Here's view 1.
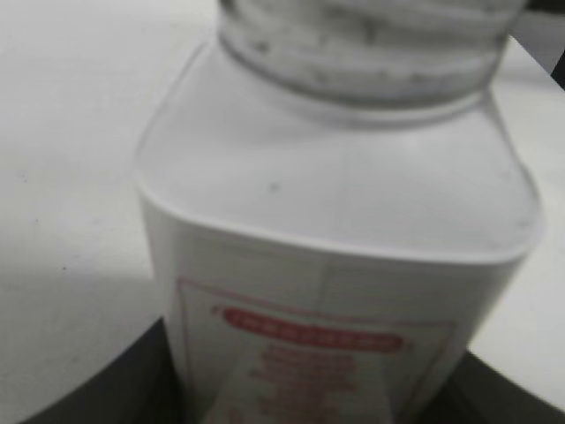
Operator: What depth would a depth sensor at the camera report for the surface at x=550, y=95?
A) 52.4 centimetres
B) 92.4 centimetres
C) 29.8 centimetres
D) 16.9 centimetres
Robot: C) 29.8 centimetres
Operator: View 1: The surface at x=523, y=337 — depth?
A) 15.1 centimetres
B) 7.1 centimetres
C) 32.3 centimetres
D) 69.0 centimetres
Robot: A) 15.1 centimetres
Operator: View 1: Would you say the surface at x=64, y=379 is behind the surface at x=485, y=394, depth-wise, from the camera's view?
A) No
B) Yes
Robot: B) Yes
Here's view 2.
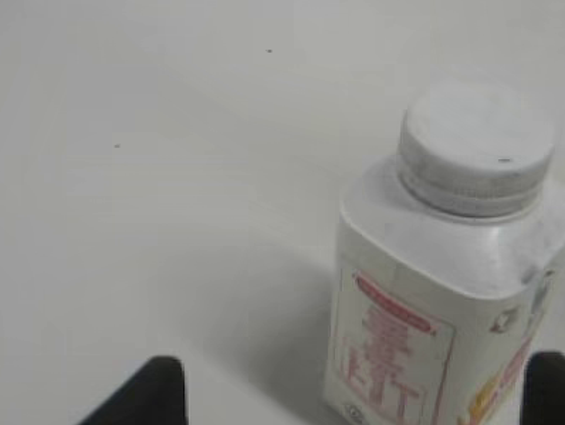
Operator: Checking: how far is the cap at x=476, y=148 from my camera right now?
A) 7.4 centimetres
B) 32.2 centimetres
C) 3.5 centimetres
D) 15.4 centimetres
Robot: D) 15.4 centimetres
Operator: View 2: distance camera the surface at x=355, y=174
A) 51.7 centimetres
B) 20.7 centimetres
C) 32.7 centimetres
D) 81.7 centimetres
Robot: C) 32.7 centimetres
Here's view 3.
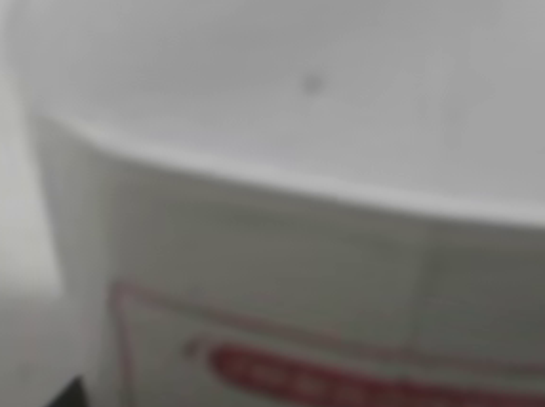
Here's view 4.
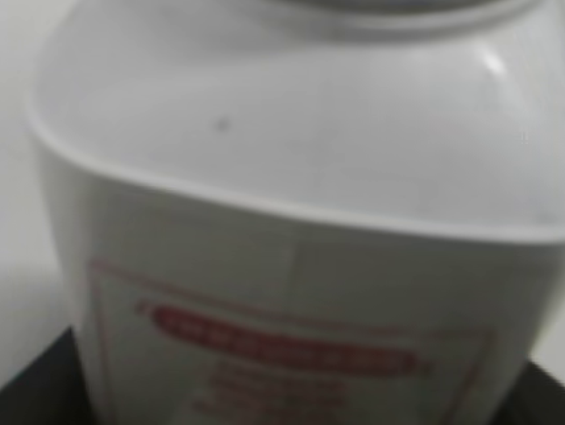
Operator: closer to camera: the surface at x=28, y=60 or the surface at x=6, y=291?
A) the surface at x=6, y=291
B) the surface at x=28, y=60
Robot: A) the surface at x=6, y=291
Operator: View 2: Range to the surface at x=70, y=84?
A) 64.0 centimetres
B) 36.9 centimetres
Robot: B) 36.9 centimetres
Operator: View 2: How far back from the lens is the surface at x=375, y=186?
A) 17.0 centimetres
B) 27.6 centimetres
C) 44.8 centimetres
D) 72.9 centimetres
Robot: A) 17.0 centimetres
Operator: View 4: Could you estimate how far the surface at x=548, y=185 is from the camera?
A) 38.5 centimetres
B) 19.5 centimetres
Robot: B) 19.5 centimetres
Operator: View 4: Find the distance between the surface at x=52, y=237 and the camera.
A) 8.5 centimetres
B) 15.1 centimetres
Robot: B) 15.1 centimetres
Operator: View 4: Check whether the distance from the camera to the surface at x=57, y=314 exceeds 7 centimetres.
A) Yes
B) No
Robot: A) Yes
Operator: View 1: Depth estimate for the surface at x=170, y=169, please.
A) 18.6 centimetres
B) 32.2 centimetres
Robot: A) 18.6 centimetres
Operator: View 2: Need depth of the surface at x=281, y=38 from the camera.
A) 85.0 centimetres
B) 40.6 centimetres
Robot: B) 40.6 centimetres
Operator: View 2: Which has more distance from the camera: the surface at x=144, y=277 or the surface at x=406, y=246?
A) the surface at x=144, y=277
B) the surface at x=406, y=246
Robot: A) the surface at x=144, y=277
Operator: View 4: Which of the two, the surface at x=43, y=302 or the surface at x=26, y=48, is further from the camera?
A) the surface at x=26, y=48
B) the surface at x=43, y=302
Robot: A) the surface at x=26, y=48
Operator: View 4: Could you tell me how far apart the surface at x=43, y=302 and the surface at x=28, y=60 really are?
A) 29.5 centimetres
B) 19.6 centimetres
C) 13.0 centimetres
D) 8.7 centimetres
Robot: D) 8.7 centimetres
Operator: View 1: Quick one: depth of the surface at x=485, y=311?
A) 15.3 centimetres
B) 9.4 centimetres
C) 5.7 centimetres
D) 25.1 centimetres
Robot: A) 15.3 centimetres
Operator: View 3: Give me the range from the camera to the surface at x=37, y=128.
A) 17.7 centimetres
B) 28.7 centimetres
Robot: A) 17.7 centimetres
